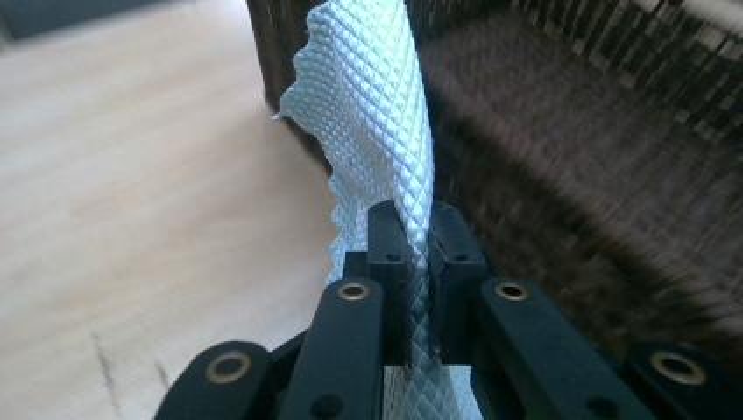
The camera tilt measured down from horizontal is 57 degrees.
